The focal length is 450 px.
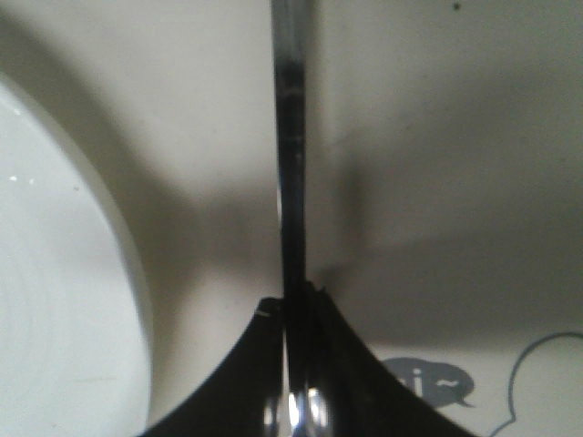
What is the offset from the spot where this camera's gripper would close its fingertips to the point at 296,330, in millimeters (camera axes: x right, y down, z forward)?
(-1, 1, 5)

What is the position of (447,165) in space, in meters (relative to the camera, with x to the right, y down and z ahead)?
(0.041, -0.011, 0.116)

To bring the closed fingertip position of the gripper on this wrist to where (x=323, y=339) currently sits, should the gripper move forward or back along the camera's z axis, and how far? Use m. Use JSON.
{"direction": "back", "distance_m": 0.018}

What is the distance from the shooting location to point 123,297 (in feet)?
0.420

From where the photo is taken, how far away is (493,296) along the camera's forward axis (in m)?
0.125

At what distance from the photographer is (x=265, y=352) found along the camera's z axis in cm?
9.0

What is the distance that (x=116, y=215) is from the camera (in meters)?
0.127

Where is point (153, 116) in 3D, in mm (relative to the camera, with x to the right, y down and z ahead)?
(-36, -24, 121)

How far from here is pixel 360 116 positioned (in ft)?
0.378

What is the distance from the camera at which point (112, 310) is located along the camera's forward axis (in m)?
0.133

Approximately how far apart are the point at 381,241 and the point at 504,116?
0.144 feet

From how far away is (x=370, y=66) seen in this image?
4.39 inches

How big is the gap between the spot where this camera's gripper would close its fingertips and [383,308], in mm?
28

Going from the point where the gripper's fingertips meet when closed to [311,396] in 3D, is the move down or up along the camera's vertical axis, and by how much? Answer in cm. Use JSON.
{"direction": "down", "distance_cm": 2.1}

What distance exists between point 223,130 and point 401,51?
0.161 feet

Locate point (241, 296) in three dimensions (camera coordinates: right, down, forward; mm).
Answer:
(-14, 26, 134)

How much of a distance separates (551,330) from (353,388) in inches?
3.23

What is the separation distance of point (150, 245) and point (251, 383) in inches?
2.66

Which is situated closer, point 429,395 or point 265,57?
point 265,57

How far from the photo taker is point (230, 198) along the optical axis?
0.411 ft

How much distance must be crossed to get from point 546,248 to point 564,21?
0.056m

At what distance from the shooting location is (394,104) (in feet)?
0.372

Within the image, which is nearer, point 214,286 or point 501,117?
point 501,117
